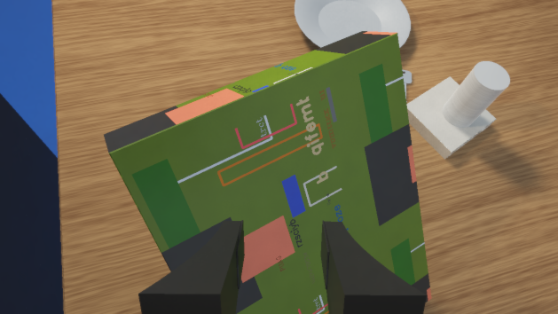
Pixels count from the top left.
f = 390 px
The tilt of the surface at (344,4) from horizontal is 1 deg.
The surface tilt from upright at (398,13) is 67 deg.
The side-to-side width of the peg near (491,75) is 3.4 cm.
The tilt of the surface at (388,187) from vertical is 40 deg.
